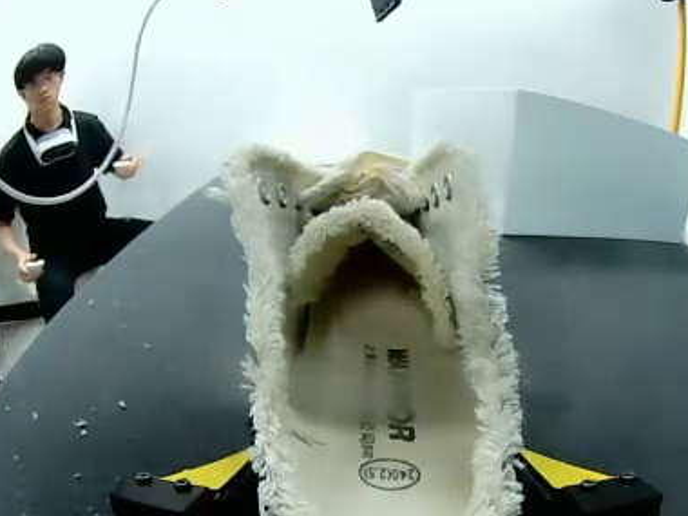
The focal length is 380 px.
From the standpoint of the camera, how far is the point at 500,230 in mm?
345

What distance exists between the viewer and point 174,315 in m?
0.225

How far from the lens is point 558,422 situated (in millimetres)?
131

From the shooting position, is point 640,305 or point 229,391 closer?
point 229,391

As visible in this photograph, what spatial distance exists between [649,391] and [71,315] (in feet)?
1.231

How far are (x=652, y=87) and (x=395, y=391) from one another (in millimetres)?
1964

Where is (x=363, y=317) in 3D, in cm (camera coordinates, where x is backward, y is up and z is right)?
(-15.9, -2.5, 0.8)

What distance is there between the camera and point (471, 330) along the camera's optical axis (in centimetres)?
9.8

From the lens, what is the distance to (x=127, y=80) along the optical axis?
1.230m

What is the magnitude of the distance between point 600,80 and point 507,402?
1759 mm

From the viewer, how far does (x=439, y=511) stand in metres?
0.077

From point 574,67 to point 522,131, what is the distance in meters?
1.394

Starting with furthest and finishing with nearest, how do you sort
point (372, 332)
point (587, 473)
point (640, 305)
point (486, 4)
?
point (486, 4) → point (640, 305) → point (372, 332) → point (587, 473)

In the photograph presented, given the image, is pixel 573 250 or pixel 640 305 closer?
pixel 640 305

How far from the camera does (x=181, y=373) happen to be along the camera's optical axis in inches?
6.81

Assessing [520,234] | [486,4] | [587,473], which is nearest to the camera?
[587,473]

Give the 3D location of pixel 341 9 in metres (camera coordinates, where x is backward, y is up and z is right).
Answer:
(-1.198, 0.922, -0.040)

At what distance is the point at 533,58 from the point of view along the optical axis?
1239 millimetres

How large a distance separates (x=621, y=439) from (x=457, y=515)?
0.329 ft

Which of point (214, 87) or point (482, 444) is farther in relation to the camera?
point (214, 87)

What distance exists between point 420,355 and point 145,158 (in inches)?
62.50

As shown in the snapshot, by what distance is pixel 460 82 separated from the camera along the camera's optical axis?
130.8 centimetres

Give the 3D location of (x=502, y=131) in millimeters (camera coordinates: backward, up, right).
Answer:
(-325, 124, 143)
